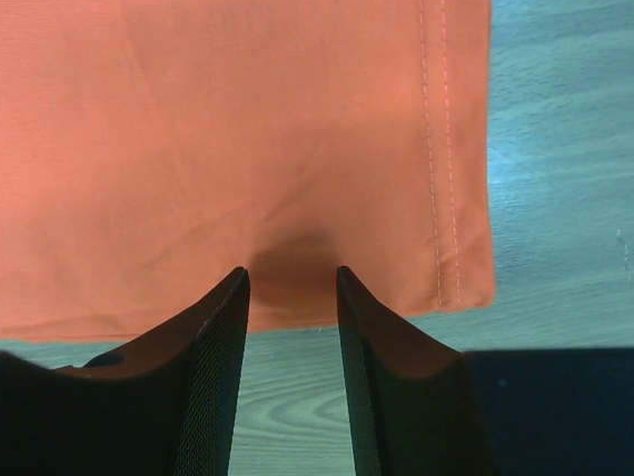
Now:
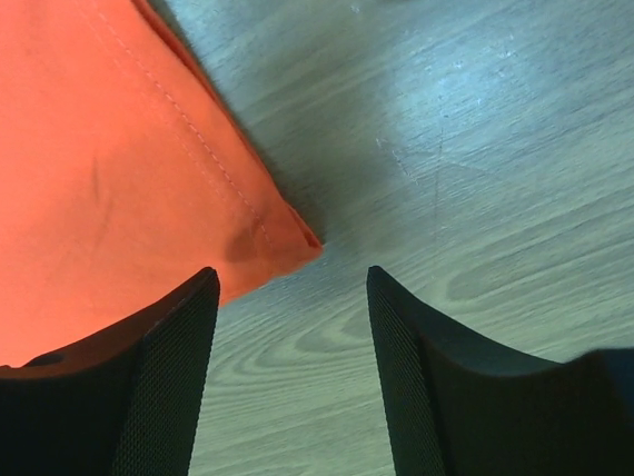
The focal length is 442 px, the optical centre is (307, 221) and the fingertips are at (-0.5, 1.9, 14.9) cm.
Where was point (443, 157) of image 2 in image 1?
out of view
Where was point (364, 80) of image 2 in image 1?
out of view
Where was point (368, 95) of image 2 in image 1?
out of view
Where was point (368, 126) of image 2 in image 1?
[618, 216]
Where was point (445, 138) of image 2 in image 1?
out of view
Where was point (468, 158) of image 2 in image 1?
out of view
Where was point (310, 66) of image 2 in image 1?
[599, 146]
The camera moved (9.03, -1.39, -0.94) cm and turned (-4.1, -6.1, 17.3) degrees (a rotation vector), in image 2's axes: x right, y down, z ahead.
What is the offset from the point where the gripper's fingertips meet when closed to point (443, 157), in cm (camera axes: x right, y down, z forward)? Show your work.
Same point in image 1: out of view, so can't triangulate
Depth ≈ 14.3 cm
Right of the camera = (x − centre x) × depth ÷ focal length = (443 − 307) × 14.3 ÷ 442 = 4.4 cm
Down from the camera = (y − centre y) × depth ÷ focal length = (157 − 221) × 14.3 ÷ 442 = -2.1 cm
Offset = (right, down, depth) − fingertips = (4.4, -2.1, 14.3) − (-0.5, 1.9, 14.9) = (4.9, -4.0, -0.6) cm
Between the fingers? no
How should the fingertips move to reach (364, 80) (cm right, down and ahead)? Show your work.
Same point in image 1: out of view, so can't triangulate
Depth ≈ 13.3 cm
Right of the camera = (x − centre x) × depth ÷ focal length = (364 − 307) × 13.3 ÷ 442 = 1.7 cm
Down from the camera = (y − centre y) × depth ÷ focal length = (80 − 221) × 13.3 ÷ 442 = -4.2 cm
Offset = (right, down, depth) − fingertips = (1.7, -4.2, 13.3) − (-0.5, 1.9, 14.9) = (2.2, -6.1, -1.6) cm
Between the fingers? no
